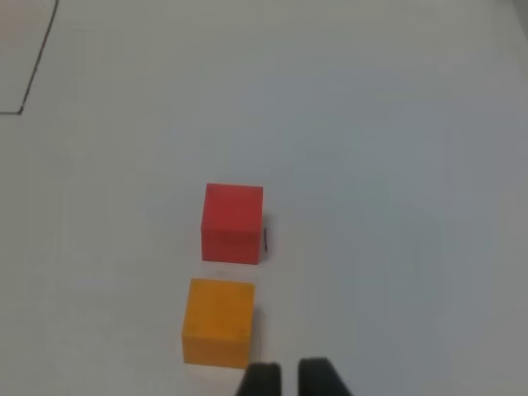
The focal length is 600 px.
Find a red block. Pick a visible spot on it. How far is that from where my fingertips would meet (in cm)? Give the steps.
Where the fingertips would meet: pixel (276, 389), depth ≈ 12.0 cm
Red block: pixel (232, 215), depth ≈ 40.7 cm
Ahead = object depth − fingertip depth = 40.7 − 12.0 = 28.7 cm
Right of the fingertips ≈ -2.4 cm
Down from the fingertips ≈ -4.6 cm
Distance = √(ahead² + right² + down²) = √(28.7² + (-2.4)² + (-4.6)²) = 29.2 cm
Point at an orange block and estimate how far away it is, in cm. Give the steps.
Position in the image: (218, 317)
Opposite edges: (213, 365), (221, 280)
Apparent span = √((221 − 213)² + (365 − 280)²) = 85 px
Physical span ≈ 5.4 cm
Depth = focal length × physical span ÷ apparent span = 600 × 5.4 ÷ 85 = 38.1 cm
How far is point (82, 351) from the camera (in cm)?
38.4
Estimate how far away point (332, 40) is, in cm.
61.9
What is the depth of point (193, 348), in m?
0.37
